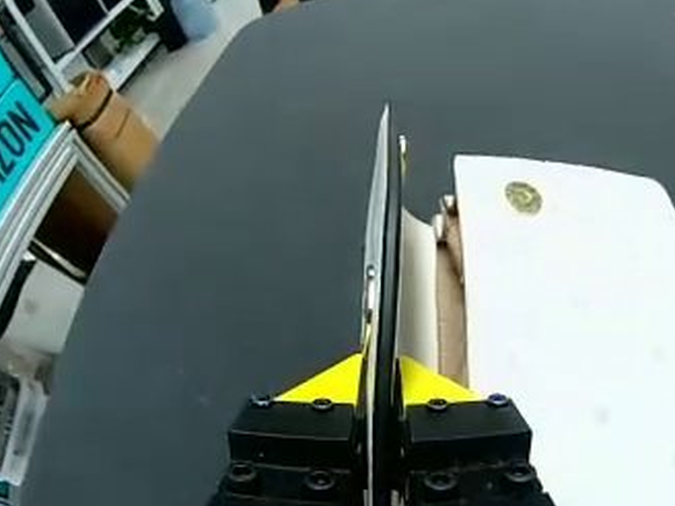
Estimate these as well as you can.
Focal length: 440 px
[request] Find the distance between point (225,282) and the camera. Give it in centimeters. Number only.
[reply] 33.3
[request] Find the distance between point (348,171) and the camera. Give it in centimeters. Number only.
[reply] 35.1
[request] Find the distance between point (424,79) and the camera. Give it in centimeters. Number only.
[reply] 38.9
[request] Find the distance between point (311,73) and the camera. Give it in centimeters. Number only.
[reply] 47.0
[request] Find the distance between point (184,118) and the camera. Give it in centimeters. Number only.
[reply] 52.6
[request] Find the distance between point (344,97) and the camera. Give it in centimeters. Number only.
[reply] 41.6
